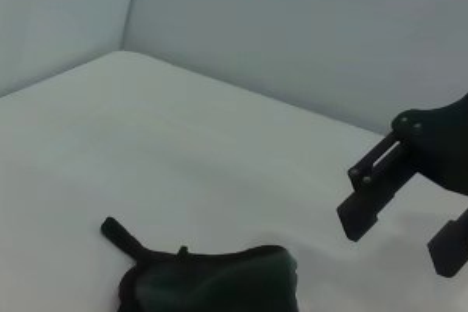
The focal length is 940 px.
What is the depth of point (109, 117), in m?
0.829
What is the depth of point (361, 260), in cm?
67.9
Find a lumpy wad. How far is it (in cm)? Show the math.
Position in the image: (213, 306)
Edge pixels: (118, 290), (296, 295)
Size in pixels = sqrt((296 - 118)^2 + (295 - 290)^2) = 178 px
Physical size ≈ 10.2 cm
Depth = focal length * physical size / size in pixels = 940 * 10.2 / 178 = 53.9 cm
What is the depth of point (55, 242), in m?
0.606
